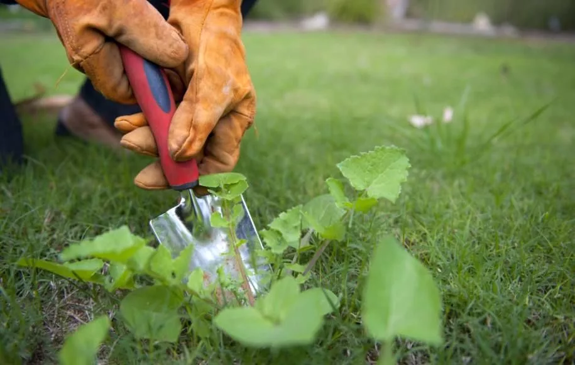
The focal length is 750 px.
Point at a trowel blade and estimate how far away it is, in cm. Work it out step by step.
Position in the image: (211, 239)
Edge pixels: (166, 212), (269, 271)
Size in the image = √((269 − 166)² + (271 − 212)²) = 119 px
Actual size ≈ 9.8 cm
Distance from the camera = focal length × actual size / size in the image = 750 × 9.8 / 119 = 61.8 cm
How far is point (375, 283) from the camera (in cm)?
47.8
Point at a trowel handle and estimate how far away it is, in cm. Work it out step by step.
Position in the image: (158, 115)
Edge pixels: (120, 44), (186, 188)
Size in the image = √((186 − 120)² + (188 − 44)²) = 158 px
Actual size ≈ 12.6 cm
Distance from the camera = focal length × actual size / size in the image = 750 × 12.6 / 158 = 59.8 cm
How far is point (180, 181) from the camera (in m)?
0.60
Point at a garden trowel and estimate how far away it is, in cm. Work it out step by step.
Position in the image: (183, 181)
Edge pixels: (120, 45), (254, 296)
Size in the image = √((254 − 120)² + (296 − 45)²) = 285 px
Actual size ≈ 23.0 cm
Distance from the camera = focal length × actual size / size in the image = 750 × 23.0 / 285 = 60.5 cm
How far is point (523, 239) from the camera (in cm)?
62.8
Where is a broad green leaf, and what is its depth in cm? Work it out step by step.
Position in the image: (278, 330)
Edge pixels: (223, 330), (336, 304)
Size in the image = √((336 − 223)² + (330 − 304)²) = 116 px
Actual size ≈ 7.2 cm
Distance from the camera = focal length × actual size / size in the image = 750 × 7.2 / 116 = 46.6 cm
